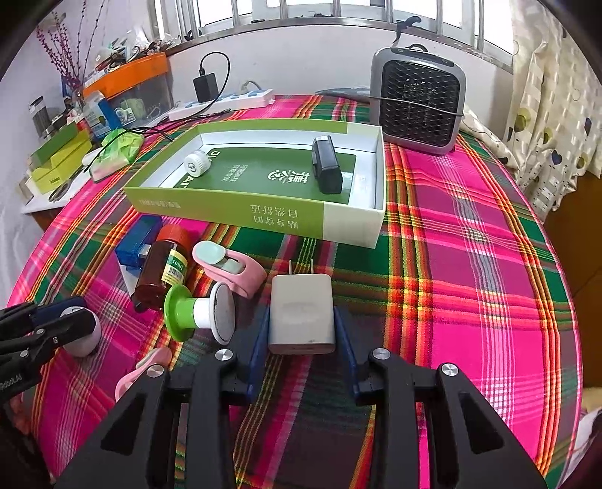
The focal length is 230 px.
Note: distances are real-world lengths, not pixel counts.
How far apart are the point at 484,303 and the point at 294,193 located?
17.6cm

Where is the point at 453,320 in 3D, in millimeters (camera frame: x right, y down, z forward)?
(96, 42, 117)

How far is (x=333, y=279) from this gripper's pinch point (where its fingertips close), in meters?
0.032

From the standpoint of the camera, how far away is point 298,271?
0.487ft

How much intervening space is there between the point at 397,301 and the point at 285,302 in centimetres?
6.8

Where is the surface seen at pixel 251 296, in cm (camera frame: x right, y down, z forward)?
(-2.7, 2.5, 12.8)

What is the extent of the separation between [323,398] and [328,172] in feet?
0.519

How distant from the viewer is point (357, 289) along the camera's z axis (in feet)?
0.451

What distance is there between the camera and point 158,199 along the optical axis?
17.5 cm

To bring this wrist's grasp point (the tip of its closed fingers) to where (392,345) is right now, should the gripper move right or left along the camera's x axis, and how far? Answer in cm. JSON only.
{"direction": "right", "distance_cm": 5.0}

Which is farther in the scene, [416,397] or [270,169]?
[270,169]

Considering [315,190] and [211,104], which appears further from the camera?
[211,104]

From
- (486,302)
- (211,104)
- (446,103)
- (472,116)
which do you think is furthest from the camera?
(211,104)

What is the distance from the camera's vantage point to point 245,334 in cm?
9.2

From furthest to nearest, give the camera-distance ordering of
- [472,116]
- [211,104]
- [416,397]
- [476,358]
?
1. [211,104]
2. [472,116]
3. [476,358]
4. [416,397]

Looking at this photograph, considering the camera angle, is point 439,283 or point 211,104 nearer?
point 439,283

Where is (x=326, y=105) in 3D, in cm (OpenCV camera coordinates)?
(5.1, -28.3, 38.0)

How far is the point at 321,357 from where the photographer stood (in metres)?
0.114

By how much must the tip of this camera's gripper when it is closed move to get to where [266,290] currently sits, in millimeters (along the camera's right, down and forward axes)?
(-22, -13, 13)

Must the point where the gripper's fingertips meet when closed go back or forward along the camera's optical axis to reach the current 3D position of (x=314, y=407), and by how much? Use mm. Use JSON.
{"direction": "back", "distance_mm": 32}

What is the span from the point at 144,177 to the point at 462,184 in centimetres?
35.5

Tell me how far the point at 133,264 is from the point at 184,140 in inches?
7.42

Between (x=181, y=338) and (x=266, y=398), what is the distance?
5.5cm

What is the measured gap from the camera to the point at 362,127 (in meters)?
0.218

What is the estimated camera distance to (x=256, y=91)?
0.410 meters

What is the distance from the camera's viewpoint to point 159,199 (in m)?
0.176

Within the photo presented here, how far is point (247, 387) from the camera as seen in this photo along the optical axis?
6.7 cm
